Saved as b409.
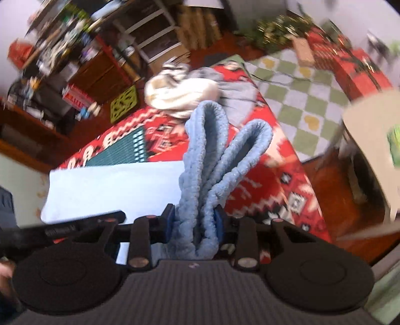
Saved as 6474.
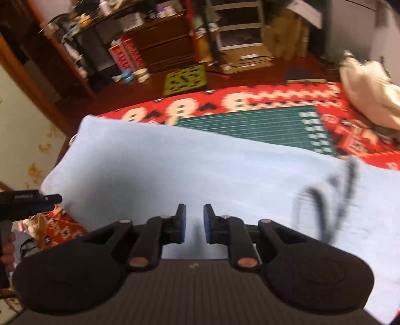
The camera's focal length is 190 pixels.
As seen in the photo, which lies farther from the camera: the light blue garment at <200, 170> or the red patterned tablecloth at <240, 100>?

Between the light blue garment at <200, 170> and the red patterned tablecloth at <240, 100>, the object deeper in the scene is the red patterned tablecloth.

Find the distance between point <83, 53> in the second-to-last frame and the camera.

Measured from the camera, point <83, 53> in the second-to-last frame is 49.3 in away.

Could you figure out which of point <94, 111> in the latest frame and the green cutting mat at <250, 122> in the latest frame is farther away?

Between point <94, 111> in the latest frame and the green cutting mat at <250, 122> in the latest frame, the more distant from the lens is point <94, 111> in the latest frame.

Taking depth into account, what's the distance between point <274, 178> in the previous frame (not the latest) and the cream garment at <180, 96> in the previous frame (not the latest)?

distance from point <274, 178> in the previous frame (not the latest) to the cream garment at <180, 96> in the previous frame (not the latest) is roughly 9.9 in

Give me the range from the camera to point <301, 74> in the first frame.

The distance from the camera to point <301, 74> in the first frame comes out to 37.2 in.

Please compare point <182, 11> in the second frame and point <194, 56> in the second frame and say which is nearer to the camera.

Between point <182, 11> in the second frame and point <194, 56> in the second frame, the one that comes first in depth is point <182, 11> in the second frame.

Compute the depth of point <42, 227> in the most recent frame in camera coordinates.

Point <42, 227> in the most recent frame appears at a camera distance of 14.0 in.

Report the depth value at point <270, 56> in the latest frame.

The z-distance from the camera to point <270, 56> in the latest frame is 48.6 in.

